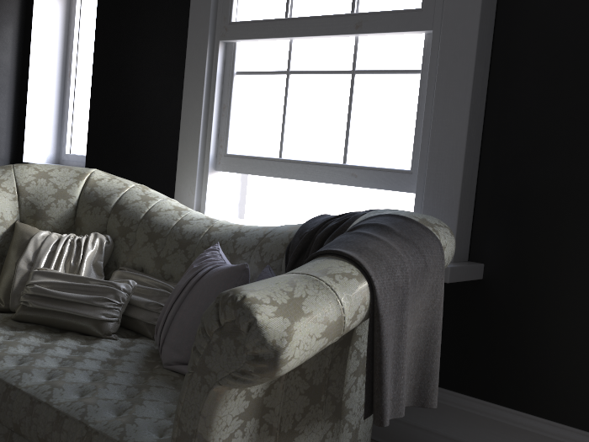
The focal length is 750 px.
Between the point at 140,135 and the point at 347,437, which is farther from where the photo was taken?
the point at 140,135

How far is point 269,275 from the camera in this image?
9.36ft

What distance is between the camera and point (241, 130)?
414 cm

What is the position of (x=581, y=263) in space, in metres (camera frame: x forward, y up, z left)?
(2.93, -0.17, -1.13)

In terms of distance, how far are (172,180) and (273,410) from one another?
273 centimetres

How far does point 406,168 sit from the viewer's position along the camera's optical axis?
3432mm

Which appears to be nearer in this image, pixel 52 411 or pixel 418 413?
pixel 52 411

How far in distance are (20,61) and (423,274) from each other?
4.53 meters

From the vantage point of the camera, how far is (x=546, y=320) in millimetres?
3023

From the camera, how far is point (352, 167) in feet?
11.8

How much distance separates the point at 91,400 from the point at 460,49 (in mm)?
2008

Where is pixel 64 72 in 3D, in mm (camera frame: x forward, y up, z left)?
(5891, 1162, 1804)

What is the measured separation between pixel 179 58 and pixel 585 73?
2479mm

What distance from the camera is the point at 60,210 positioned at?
3.84 metres

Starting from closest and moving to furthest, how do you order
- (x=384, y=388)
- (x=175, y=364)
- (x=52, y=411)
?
(x=384, y=388), (x=52, y=411), (x=175, y=364)

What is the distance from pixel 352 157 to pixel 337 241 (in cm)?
152

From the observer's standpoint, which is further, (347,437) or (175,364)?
(175,364)

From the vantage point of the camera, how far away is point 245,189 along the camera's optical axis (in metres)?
4.62

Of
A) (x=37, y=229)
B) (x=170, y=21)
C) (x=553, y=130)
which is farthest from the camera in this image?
(x=170, y=21)

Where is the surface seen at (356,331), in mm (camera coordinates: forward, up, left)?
(2276, -337, -189)

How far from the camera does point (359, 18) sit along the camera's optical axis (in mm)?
3511

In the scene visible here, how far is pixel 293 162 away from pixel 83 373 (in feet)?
5.35

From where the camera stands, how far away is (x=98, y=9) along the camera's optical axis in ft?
16.7
